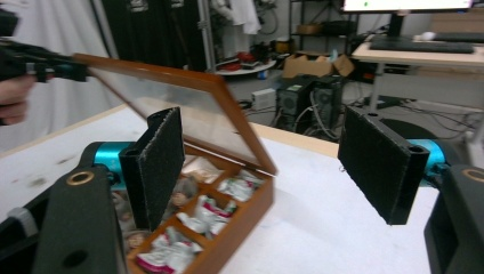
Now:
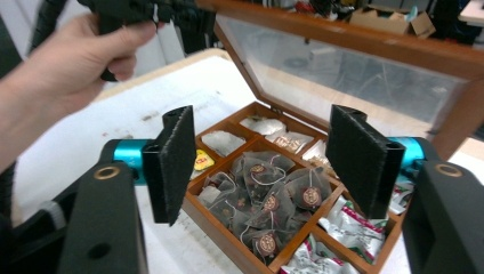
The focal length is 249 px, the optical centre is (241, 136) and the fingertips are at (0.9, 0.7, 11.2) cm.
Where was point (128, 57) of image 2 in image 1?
[15, 104]
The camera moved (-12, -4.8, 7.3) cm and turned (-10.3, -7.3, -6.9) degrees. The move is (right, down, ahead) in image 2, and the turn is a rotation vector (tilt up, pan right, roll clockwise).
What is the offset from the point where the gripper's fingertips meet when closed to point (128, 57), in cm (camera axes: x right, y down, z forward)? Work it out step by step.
Same point in image 1: (15, 104)
Lens distortion: small
Corrected for the turn = (15, 104) rotated by (10.3, 7.3, 6.9) degrees = (66, 38)
Parallax in x = 66 - 128 = -62 px
Pixels from centre = 66 - 241 = -175 px
Depth = (focal length * move right - pixels from centre * move ahead) / parallax = (249 * (-12) - (-175) * 7.3) / (-62) = (-2988 - (-1277.5)) / (-62) = -1710.5 / (-62) = 27.6 cm
Right of the camera: about -12.7 cm
Down from the camera: about -8.8 cm
Offset = (right, down, depth) - fingertips = (-12.7, -8.8, 27.6) - (0.9, 0.7, 11.2) = (-13.6, -9.5, 16.4) cm
If I closed now, would that point be between the fingertips? no
